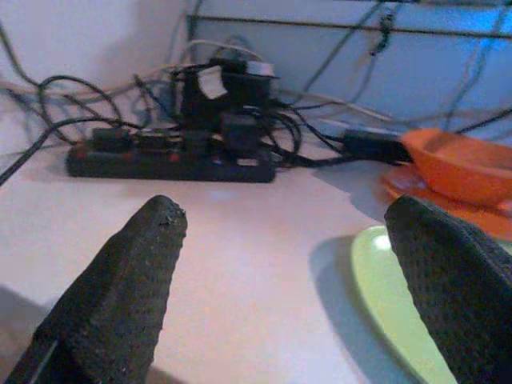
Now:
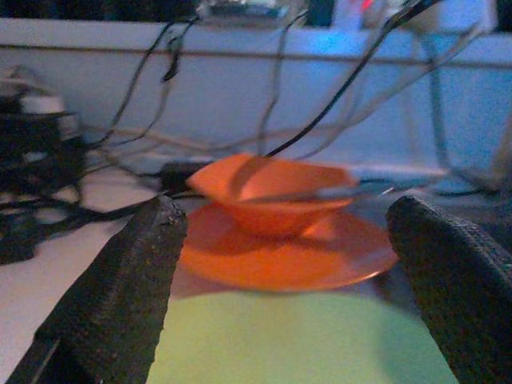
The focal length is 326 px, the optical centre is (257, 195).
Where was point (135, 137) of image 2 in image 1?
[323, 103]
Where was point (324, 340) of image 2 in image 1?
out of view
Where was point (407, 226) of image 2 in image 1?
on the gripper
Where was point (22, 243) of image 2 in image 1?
[264, 169]
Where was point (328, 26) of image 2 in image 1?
out of view
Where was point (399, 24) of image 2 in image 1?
out of view
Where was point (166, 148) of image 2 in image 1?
[349, 116]
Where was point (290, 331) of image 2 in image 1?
hidden
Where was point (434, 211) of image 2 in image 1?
on the gripper
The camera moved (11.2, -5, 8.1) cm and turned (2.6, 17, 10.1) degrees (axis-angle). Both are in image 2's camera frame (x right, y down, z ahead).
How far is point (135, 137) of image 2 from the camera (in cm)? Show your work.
In image 1: (323, 103)
Lens distortion: small
With the camera's turn undone = (323, 103) rotated by (-2.6, -17, -10.1) degrees = (210, 118)
Shift in x = 210 - 135 = 75 px
Pixels from centre = 210 - 257 = -47 px
Depth = (focal length · move right - pixels from centre · move ahead) / shift = (326 · 11.2 - (-47) · 8.1) / 75 = (3651.2 - (-380.7)) / 75 = 4031.9 / 75 = 53.8 cm
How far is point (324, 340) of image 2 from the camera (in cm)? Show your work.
In image 1: out of view, so can't triangulate
Estimated depth ≈ 23.0 cm
